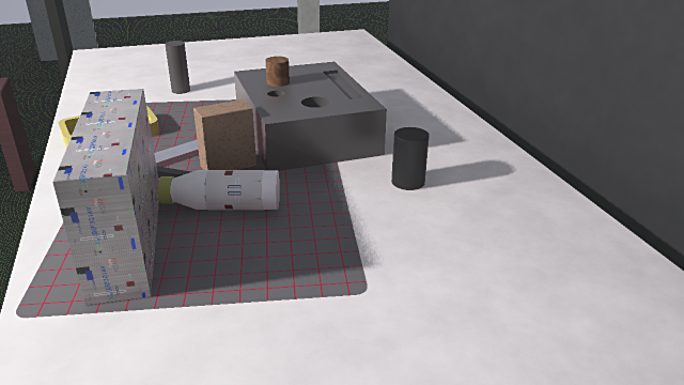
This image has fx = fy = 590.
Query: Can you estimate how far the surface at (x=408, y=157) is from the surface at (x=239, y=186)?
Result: roughly 20 cm
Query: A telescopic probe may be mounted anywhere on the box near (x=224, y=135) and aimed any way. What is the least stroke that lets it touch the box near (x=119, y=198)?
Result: roughly 6 cm
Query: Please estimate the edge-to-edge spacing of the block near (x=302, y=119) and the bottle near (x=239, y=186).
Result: roughly 6 cm
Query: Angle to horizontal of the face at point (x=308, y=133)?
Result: roughly 90 degrees
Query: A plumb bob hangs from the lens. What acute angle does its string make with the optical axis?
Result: roughly 60 degrees
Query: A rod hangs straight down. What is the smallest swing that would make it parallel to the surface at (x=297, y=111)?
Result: roughly 89 degrees
